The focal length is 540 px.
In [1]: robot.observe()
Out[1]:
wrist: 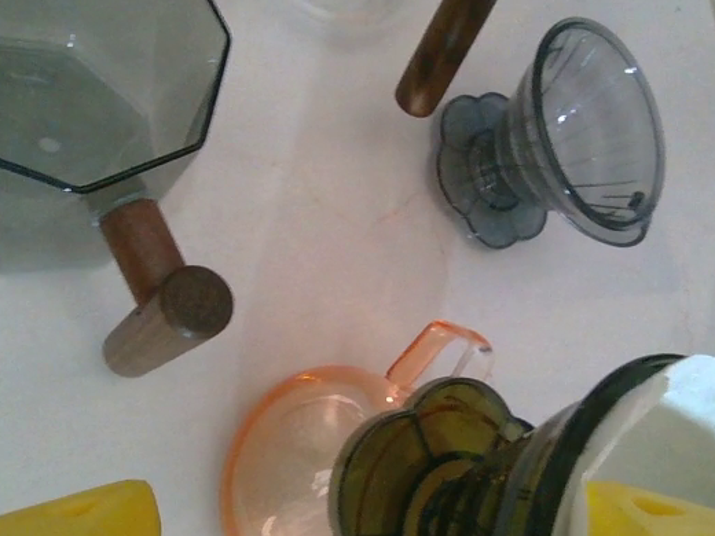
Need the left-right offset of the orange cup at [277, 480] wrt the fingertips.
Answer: 3.7 cm left
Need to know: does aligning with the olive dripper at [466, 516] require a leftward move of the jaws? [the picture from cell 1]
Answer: No
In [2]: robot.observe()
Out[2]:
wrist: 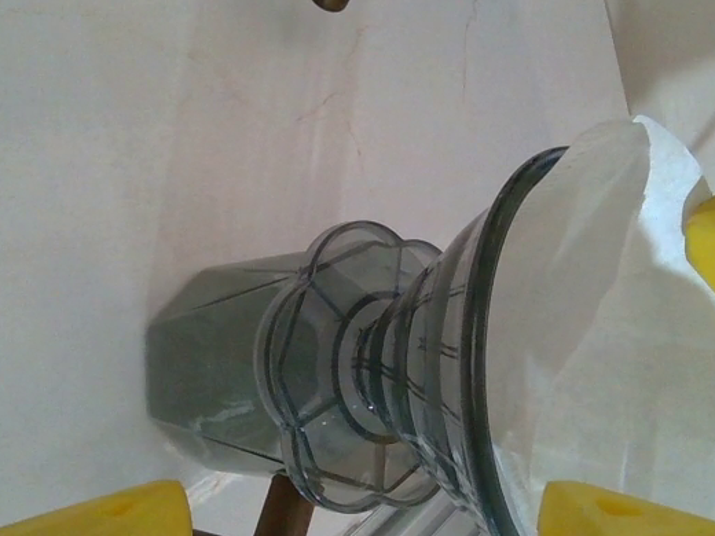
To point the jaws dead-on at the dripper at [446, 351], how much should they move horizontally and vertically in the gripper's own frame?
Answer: 1.6 cm right, then 1.9 cm up
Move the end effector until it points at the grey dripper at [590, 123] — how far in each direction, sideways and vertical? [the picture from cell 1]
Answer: 12.7 cm right, then 3.5 cm up
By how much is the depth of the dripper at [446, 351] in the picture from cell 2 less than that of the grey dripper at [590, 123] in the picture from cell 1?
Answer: 19.5 cm
